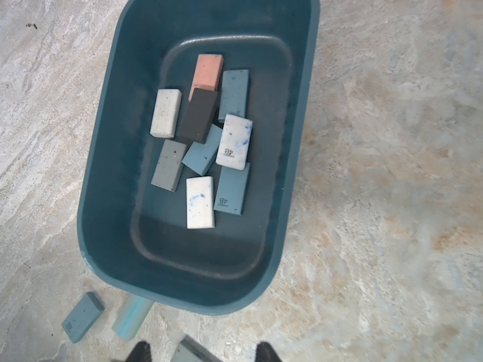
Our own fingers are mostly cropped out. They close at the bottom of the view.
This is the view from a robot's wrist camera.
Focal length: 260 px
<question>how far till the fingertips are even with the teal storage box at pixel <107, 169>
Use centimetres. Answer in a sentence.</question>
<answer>The teal storage box at pixel <107, 169> lies ahead of the gripper tips, along the gripper axis, by 16 centimetres.</answer>
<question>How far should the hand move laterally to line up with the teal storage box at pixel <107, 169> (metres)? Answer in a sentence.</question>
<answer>Measured left/right from the fingertips, the teal storage box at pixel <107, 169> sits 0.09 metres to the left.</answer>
